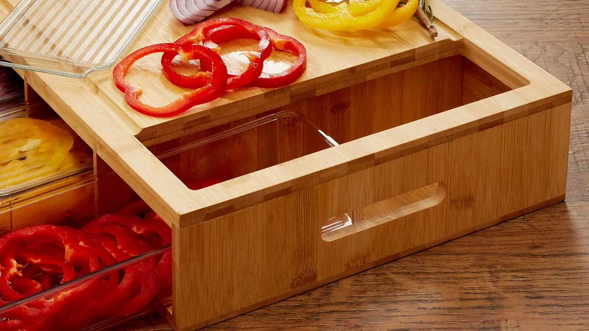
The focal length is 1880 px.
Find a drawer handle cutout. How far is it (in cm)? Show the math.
Location: (383, 212)
Endpoints: (322, 233), (445, 188)
Size in the image = sqrt((445 - 322)^2 + (233 - 188)^2) = 131 px
True size ≈ 10.6 cm
Distance from the camera = focal length * true size / size in the image = 1880 * 10.6 / 131 = 152.1 cm
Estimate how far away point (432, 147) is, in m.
1.484
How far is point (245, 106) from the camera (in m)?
1.509
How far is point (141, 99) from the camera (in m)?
1.509
